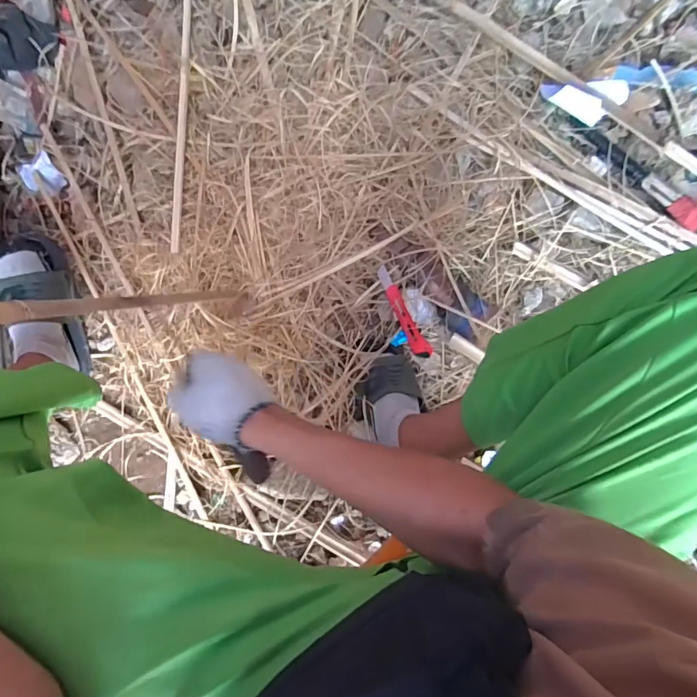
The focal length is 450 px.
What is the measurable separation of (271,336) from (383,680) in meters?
0.574

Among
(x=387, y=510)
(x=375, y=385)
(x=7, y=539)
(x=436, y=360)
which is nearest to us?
(x=7, y=539)

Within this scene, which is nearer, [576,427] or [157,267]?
[576,427]

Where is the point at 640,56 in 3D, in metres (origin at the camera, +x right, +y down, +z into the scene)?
(0.573, -0.573, 0.880)

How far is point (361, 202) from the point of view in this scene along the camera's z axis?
2.420 ft

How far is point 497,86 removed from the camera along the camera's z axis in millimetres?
838

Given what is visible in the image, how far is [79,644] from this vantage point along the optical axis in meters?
0.335

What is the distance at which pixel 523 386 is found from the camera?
1.712ft

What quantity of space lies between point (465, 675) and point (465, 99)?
0.890 m

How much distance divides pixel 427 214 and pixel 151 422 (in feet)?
2.006

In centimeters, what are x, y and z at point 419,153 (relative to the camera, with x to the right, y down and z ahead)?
(12.6, -34.5, 79.4)

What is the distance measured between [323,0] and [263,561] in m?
0.956

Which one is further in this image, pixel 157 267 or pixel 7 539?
pixel 157 267

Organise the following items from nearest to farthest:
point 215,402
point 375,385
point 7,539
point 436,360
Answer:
point 7,539 < point 215,402 < point 375,385 < point 436,360

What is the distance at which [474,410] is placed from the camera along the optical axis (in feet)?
1.911

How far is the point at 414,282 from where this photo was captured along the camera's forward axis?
2.610 ft

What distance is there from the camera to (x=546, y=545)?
29.8 centimetres

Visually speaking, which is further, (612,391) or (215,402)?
(215,402)

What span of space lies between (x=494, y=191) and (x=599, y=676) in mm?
763

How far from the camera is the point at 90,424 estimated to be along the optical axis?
0.806 m

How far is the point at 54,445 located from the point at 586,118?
1.121 metres

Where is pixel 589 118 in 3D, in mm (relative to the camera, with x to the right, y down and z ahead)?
(442, -423, 821)

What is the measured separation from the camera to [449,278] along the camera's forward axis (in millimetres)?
775
